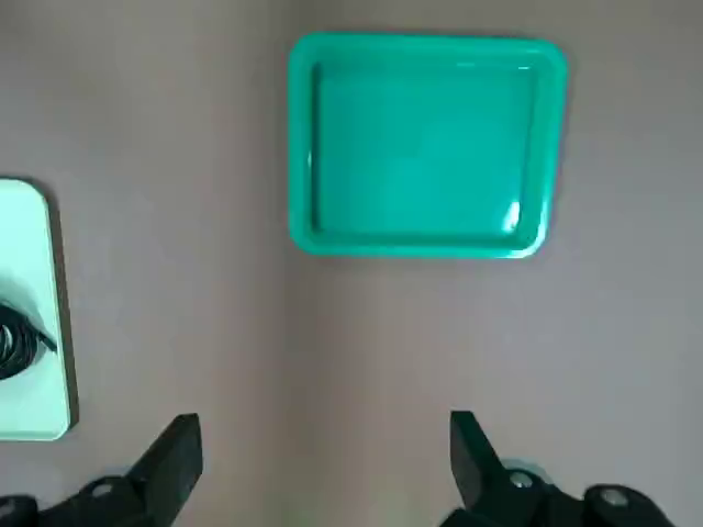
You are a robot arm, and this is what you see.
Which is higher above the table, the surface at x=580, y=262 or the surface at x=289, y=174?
the surface at x=289, y=174

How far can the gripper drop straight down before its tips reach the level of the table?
approx. 16.9 in

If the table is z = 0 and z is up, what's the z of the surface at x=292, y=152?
approx. 1.0 in

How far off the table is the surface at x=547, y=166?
approx. 0.6 in

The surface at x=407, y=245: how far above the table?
approx. 0.7 in

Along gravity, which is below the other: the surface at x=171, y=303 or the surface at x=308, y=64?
the surface at x=171, y=303

